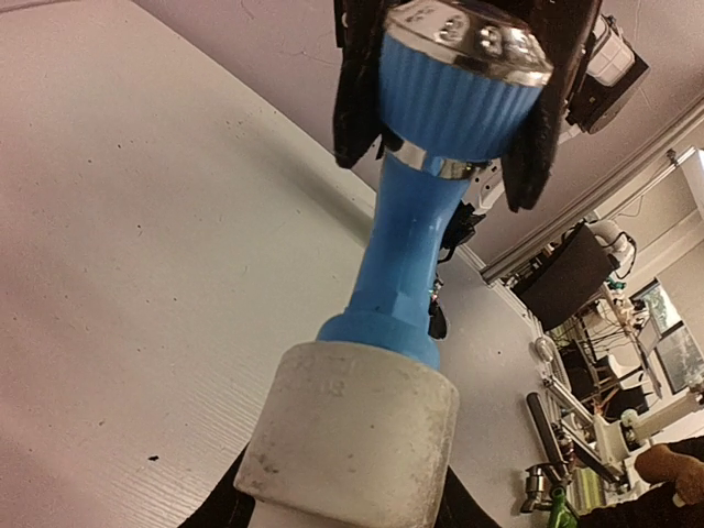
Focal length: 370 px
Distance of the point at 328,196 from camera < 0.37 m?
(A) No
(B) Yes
A
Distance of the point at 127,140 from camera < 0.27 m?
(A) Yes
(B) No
B
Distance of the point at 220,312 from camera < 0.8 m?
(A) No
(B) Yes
B
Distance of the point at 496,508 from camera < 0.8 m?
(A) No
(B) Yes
B
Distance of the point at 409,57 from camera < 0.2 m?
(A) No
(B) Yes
B
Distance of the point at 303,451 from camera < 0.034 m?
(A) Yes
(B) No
B
